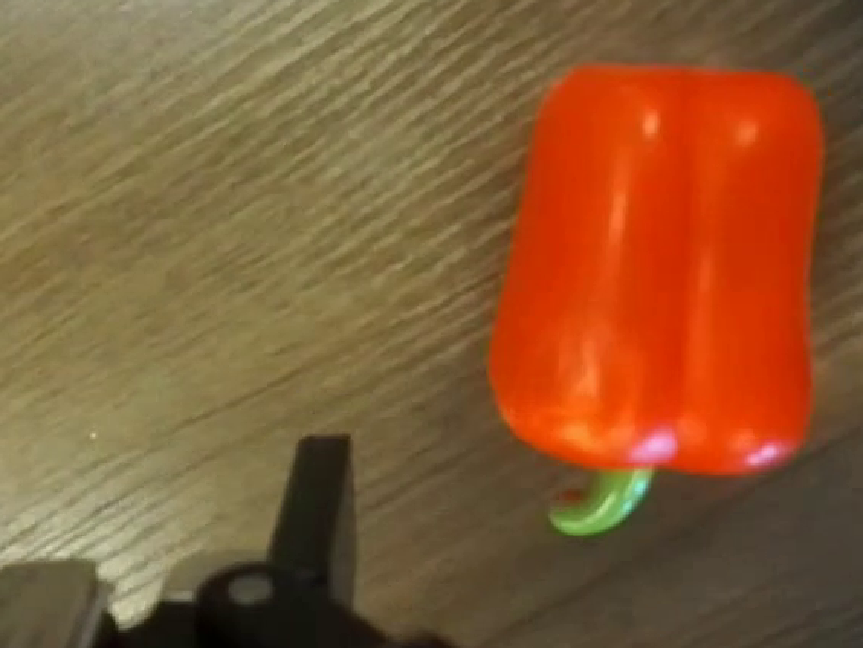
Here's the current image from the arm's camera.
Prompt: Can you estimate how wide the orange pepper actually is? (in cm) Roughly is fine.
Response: about 5 cm

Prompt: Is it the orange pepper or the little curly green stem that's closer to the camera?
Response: the orange pepper

